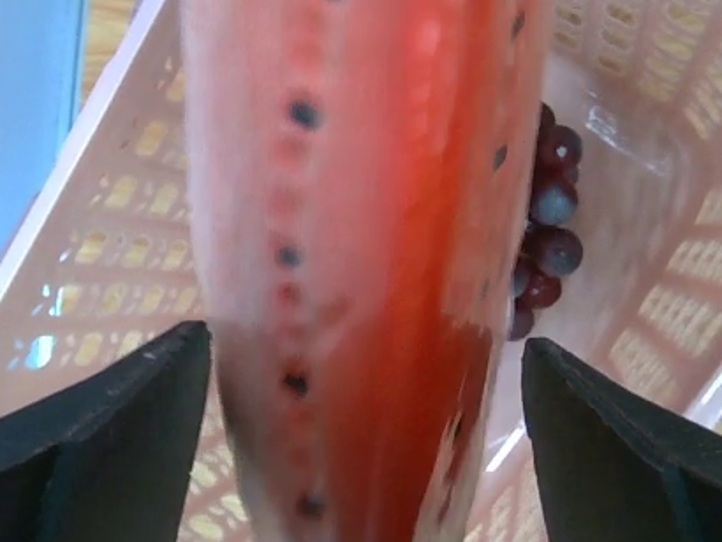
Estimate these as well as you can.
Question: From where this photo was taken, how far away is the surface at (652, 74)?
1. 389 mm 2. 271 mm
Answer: 2. 271 mm

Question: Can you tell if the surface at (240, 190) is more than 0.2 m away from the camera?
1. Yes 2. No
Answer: 2. No

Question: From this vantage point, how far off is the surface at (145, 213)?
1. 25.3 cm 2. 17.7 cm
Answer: 1. 25.3 cm

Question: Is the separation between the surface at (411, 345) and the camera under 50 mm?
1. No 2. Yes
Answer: 1. No

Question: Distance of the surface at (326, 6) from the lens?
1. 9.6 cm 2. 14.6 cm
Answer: 1. 9.6 cm

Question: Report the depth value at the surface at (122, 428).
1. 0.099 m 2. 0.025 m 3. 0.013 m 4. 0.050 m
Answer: 1. 0.099 m

